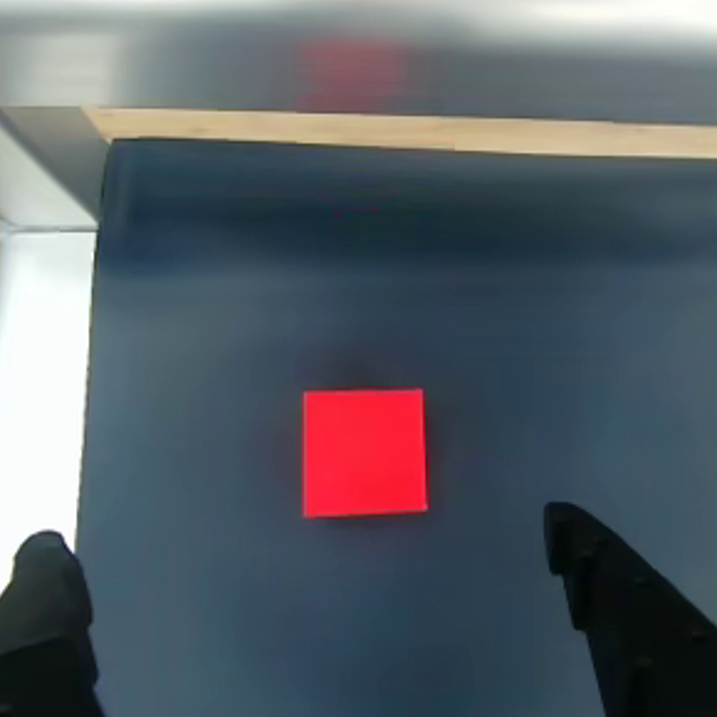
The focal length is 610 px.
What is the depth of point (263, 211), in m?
0.191
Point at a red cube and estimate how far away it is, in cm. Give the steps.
Position in the image: (364, 448)
Edges: (365, 391), (365, 513)
Size in the image = 513 - 391 = 122 px
Physical size ≈ 2.9 cm
Distance from the camera = focal length * physical size / size in the image = 610 * 2.9 / 122 = 14.5 cm
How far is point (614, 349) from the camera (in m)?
0.197
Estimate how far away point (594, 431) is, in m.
0.191
